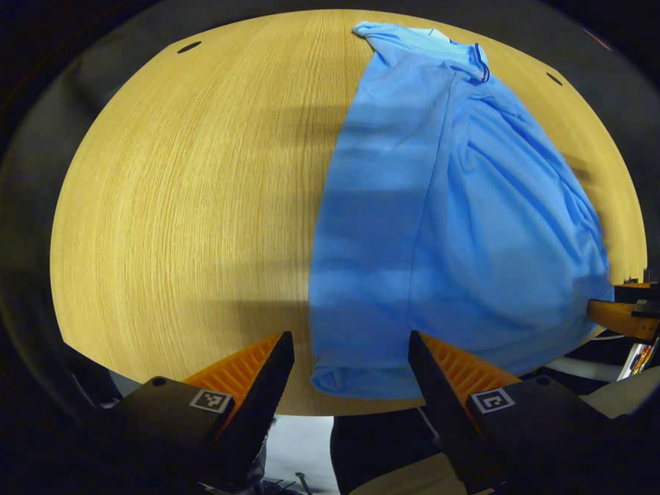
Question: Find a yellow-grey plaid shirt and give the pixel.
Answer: No yellow-grey plaid shirt visible.

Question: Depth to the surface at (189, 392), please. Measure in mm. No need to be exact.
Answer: 68

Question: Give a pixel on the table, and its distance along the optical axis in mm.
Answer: (186, 197), 203 mm

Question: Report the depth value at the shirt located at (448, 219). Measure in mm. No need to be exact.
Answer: 189

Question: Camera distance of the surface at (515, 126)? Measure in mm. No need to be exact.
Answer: 191

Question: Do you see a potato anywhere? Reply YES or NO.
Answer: NO.

